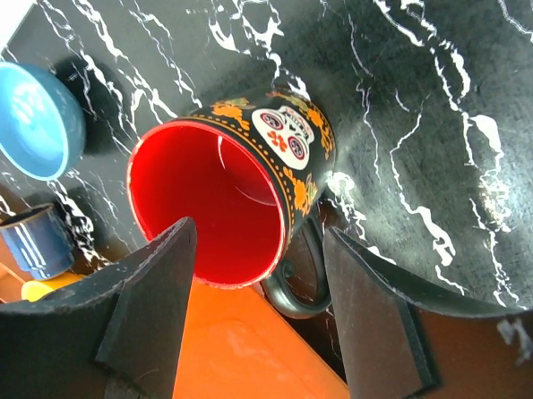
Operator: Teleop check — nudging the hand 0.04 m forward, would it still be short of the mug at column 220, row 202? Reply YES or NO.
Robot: YES
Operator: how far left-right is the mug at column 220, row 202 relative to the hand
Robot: left 0.028 m
